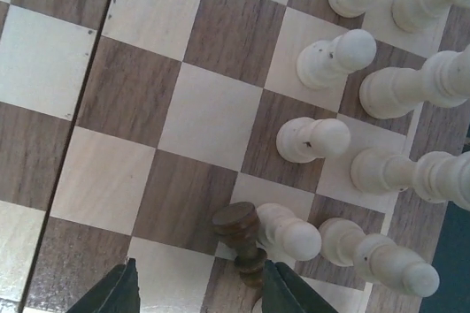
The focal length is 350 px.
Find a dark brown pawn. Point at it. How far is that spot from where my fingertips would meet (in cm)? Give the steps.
Where the fingertips would meet: at (201, 282), depth ≈ 9.6 cm
Dark brown pawn: at (235, 222), depth ≈ 10.7 cm
Forward = object depth - fingertip depth = 10.7 - 9.6 = 1.1 cm
Right of the fingertips ≈ 1.1 cm
Down from the fingertips ≈ -1.5 cm
Total distance = sqrt(forward^2 + right^2 + down^2) = sqrt(1.1^2 + 1.1^2 + (-1.5)^2) = 2.2 cm
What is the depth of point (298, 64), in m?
0.121
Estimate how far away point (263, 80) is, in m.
0.121
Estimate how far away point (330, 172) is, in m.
0.126
